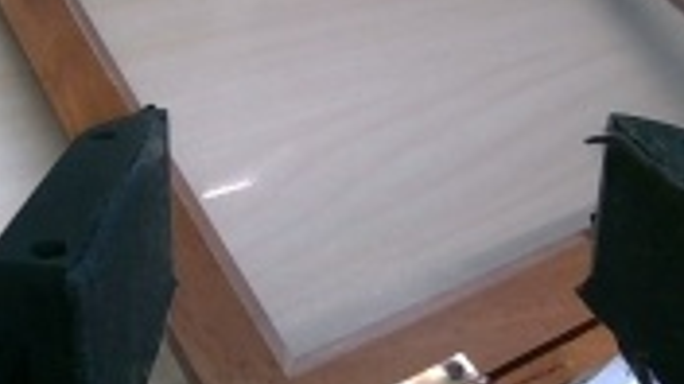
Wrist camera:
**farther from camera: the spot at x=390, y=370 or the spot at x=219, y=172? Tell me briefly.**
The spot at x=219, y=172 is further.

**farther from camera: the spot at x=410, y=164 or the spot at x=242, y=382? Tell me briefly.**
The spot at x=410, y=164 is further.

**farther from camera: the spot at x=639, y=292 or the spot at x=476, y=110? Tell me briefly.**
The spot at x=476, y=110 is further.

